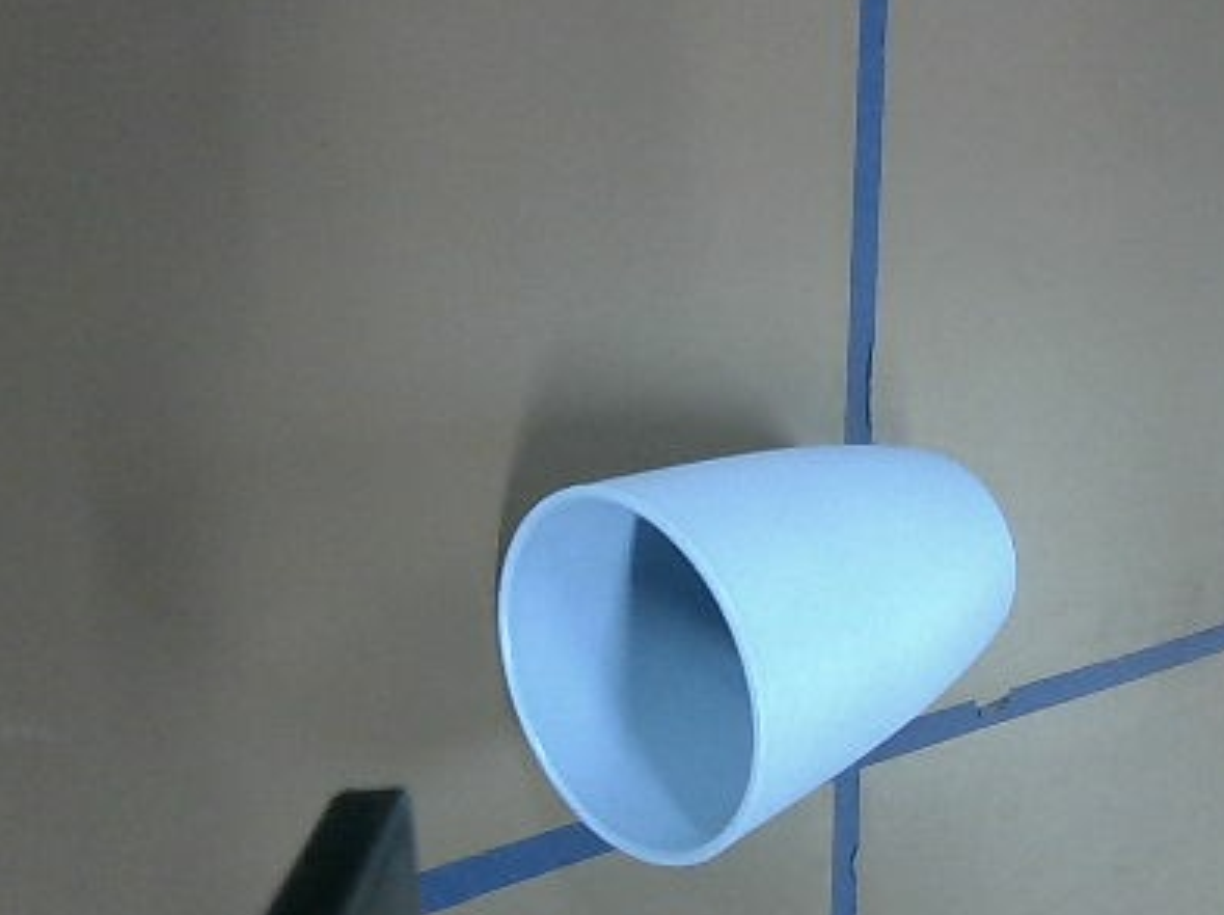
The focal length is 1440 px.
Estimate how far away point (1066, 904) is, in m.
0.468
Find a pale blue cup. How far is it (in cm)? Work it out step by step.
Location: (640, 670)
Edges: (532, 743), (955, 461)
Span in the image = √((955 - 532)² + (743 - 461)²) = 508 px
True span ≈ 11.3 cm
Depth = focal length · true span / span in the image = 1440 · 11.3 / 508 = 32.0 cm
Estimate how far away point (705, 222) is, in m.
0.345
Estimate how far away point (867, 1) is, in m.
0.375
